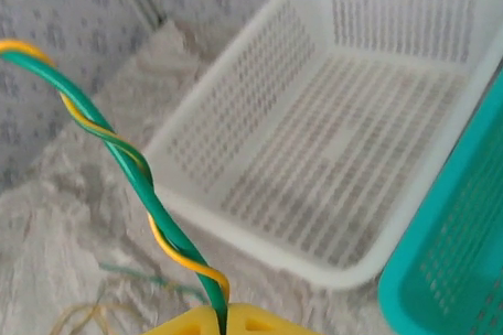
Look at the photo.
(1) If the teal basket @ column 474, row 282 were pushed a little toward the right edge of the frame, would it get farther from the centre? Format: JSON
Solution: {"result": "yes"}
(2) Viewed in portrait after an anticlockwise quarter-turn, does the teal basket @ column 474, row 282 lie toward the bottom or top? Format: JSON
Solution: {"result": "top"}
